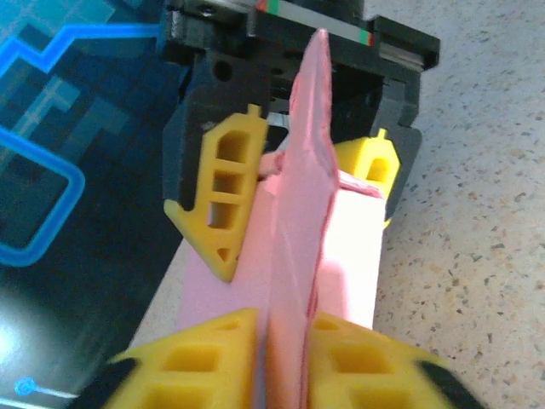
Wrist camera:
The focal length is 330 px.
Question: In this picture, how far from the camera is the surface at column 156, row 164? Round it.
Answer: 46 cm

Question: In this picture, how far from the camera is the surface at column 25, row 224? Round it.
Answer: 38 cm

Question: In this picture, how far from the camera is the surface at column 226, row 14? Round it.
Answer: 10 cm

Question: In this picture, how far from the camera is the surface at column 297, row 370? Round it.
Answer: 6 cm

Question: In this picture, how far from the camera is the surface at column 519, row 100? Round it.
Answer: 15 cm

